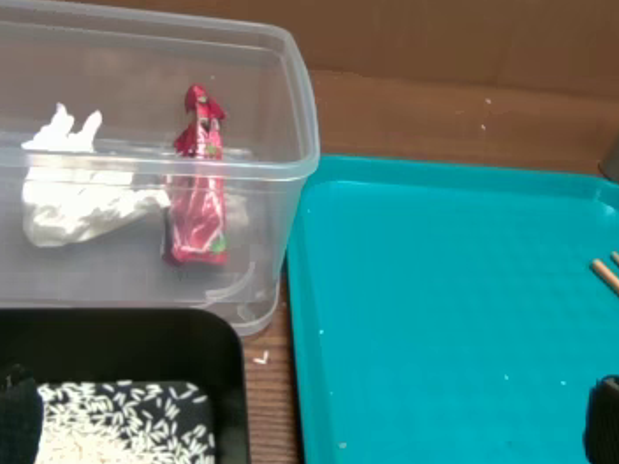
- What advance is still needed to bring the fingertips level with the teal tray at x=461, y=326?
- Approx. 7.7 in.
- Whether the teal tray is to the gripper's right. Return a boolean.
- True
